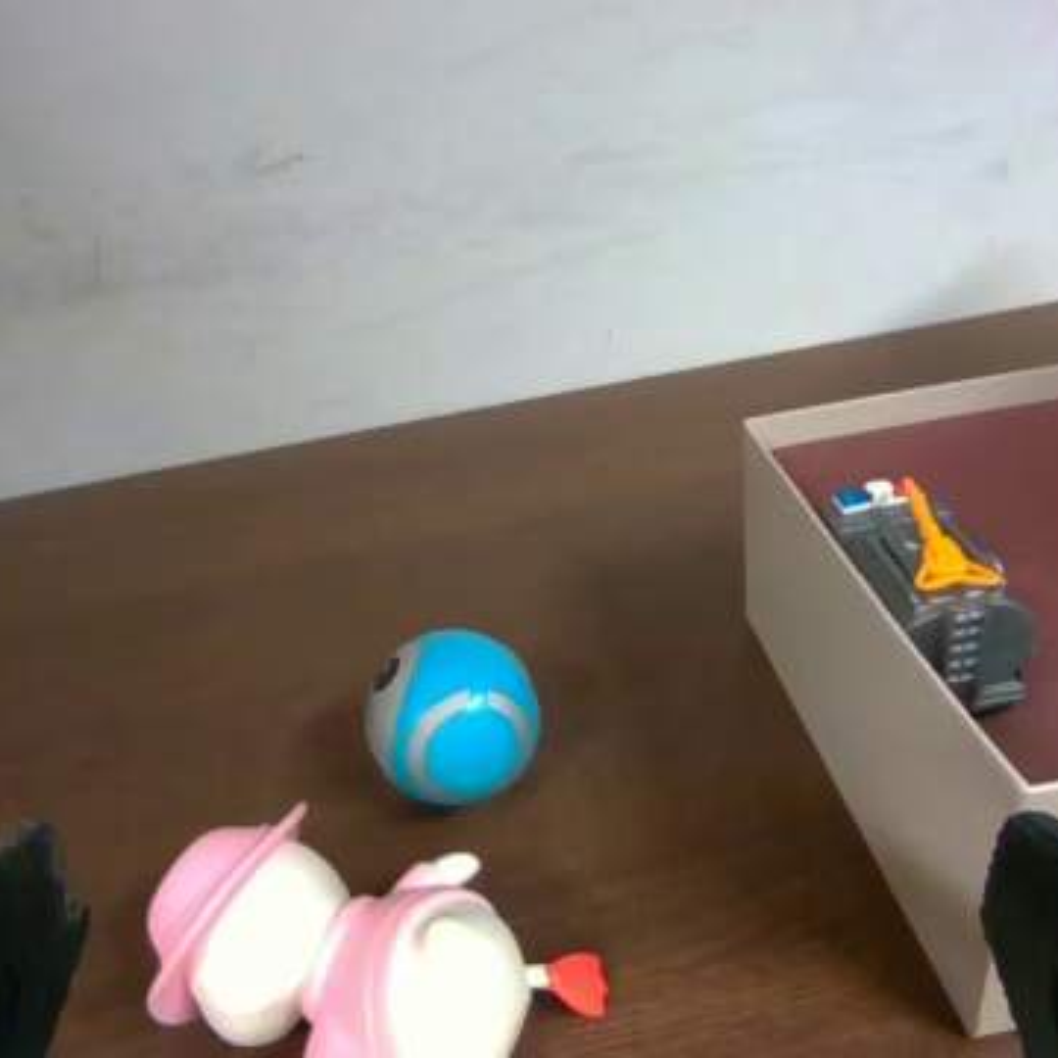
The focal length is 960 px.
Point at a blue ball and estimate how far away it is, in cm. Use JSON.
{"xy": [456, 724], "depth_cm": 30.2}
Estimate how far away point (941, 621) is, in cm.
29.2
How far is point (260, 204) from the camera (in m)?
0.55
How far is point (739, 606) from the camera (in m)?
0.42
